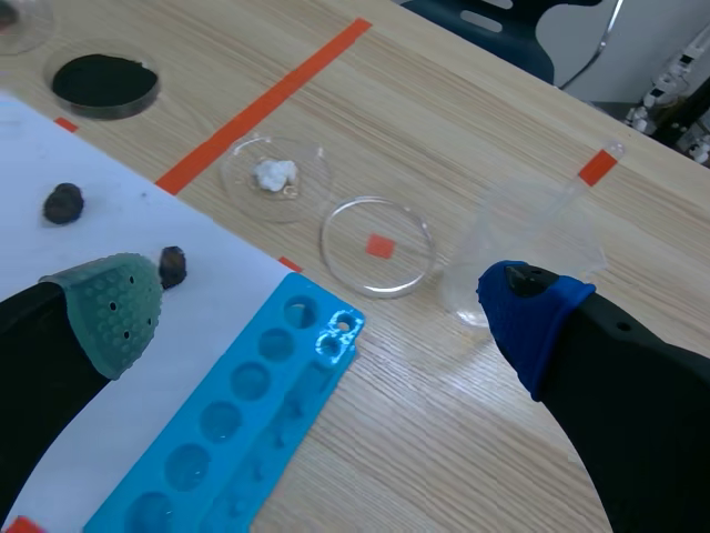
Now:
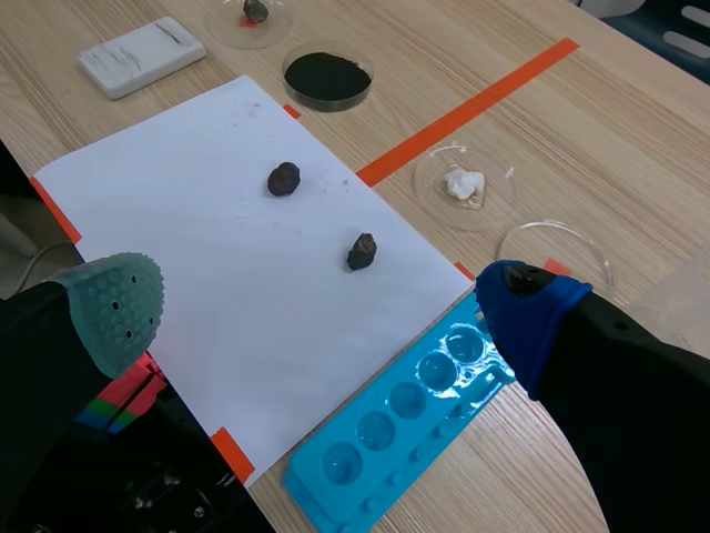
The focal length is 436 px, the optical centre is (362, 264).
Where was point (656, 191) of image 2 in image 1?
[461, 153]
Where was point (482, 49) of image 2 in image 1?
[278, 35]
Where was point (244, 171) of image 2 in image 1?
[12, 202]
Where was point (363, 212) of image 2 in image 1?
[168, 223]
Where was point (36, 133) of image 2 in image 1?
out of view
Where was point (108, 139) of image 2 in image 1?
out of view
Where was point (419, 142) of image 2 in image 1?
[223, 139]
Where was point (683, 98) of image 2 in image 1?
[472, 65]
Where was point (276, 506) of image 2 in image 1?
out of view
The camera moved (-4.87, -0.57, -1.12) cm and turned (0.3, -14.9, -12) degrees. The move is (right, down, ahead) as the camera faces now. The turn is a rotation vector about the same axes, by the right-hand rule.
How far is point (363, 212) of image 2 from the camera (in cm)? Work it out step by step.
Same point in image 1: (168, 223)
Lens distortion: small
Corrected for the turn = (168, 223) rotated by (-0.3, 14.9, 12) degrees = (303, 203)
Parallax in x = 303 − 363 = -60 px
Pixels from centre = 303 − 362 = -59 px
Depth = (focal length × move right − pixels from centre × move ahead) / parallax = (436 × (-4.87) − (-59) × (-1.12)) / (-60) = (-2123.32 − 66.08) / (-60) = -2189.4 / (-60) = 36.5 cm
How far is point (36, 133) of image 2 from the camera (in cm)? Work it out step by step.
Same point in image 1: out of view, so can't triangulate
Estimated depth ≈ 36.7 cm
